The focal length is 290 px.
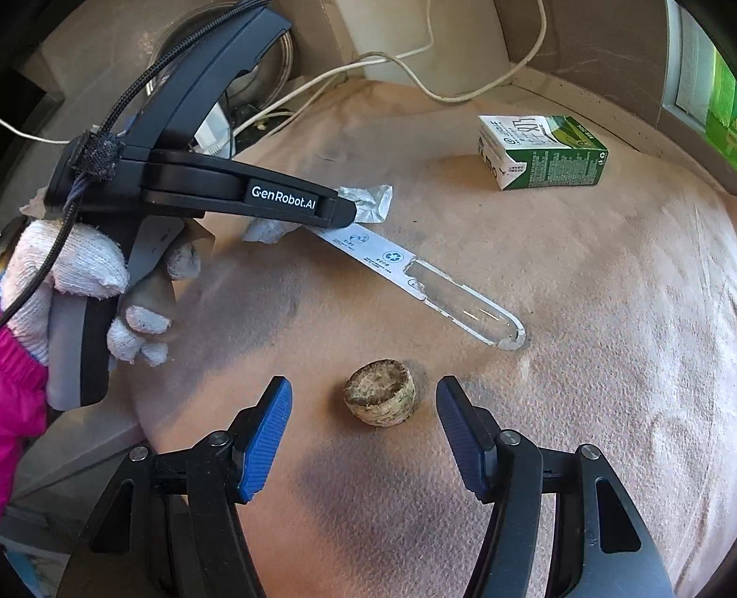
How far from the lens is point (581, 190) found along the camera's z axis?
0.615 feet

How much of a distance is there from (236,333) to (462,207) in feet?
0.613

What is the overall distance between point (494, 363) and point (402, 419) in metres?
0.052

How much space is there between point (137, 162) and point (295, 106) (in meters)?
0.546

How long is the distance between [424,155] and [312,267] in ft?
0.515

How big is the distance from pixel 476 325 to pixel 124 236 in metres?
0.176

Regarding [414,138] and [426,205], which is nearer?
[426,205]

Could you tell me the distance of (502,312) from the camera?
0.146m

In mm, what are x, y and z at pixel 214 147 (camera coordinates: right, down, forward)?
(-198, -198, 303)

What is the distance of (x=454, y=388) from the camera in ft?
0.332

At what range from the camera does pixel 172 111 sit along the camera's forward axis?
6.8 centimetres

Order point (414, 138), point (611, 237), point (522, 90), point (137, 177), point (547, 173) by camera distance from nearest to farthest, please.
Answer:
point (137, 177) → point (611, 237) → point (547, 173) → point (414, 138) → point (522, 90)

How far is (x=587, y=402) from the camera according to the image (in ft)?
0.335

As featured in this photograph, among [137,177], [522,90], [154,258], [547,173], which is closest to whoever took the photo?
[137,177]

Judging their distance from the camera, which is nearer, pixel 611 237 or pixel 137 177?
pixel 137 177

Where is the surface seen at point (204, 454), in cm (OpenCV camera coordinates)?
(-4.5, 4.3, 6.2)

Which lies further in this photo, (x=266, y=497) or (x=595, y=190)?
(x=595, y=190)

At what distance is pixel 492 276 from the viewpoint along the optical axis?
0.534 ft

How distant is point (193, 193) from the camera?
81 mm

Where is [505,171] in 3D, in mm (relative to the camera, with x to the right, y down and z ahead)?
(103, -97, 187)

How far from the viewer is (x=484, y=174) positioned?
0.722 feet

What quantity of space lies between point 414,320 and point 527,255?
88mm

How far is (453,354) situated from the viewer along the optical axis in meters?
0.141
